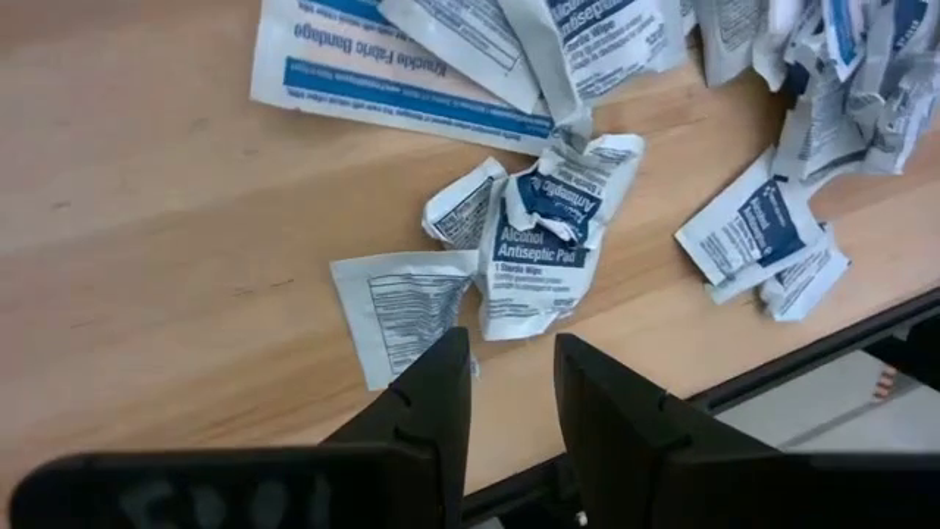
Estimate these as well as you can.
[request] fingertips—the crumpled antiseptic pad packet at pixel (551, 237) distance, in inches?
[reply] approx 2 inches
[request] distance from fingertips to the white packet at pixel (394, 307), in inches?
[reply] That's about 2 inches.
